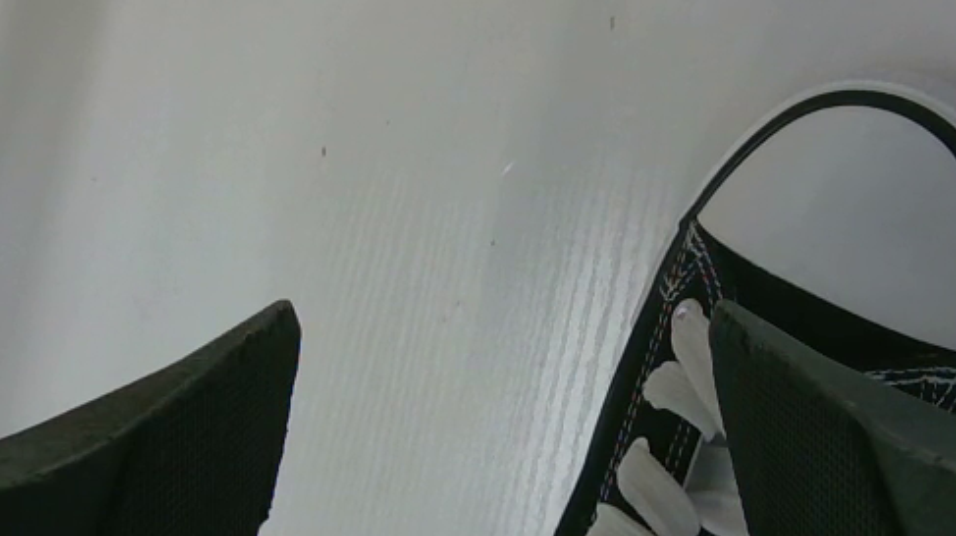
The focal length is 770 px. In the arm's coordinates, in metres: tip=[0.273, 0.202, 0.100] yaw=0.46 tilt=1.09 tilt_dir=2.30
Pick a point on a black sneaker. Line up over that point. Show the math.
Black sneaker: pixel (856, 222)
Going straight down, the gripper lands at: (643, 325)
Gap right in the image: about 0.063 m
Gap up in the image: about 0.020 m
Image right, in the arm's axes = (cos(yaw), sin(yaw)) = (cos(0.46), sin(0.46)) = (0.896, 0.444)
Image up, in the arm's axes = (-sin(yaw), cos(yaw)) = (-0.444, 0.896)
Move = gap right * image right + gap up * image up = 0.063 * (0.896, 0.444) + 0.020 * (-0.444, 0.896) = (0.048, 0.046) m
New position = tip + move = (0.273, 0.202) + (0.048, 0.046) = (0.321, 0.248) m
Length of the move = sqrt(0.048^2 + 0.046^2) = 0.066 m
Already lined up (within 0.02 m)? 0.066 >= 0.02, so no
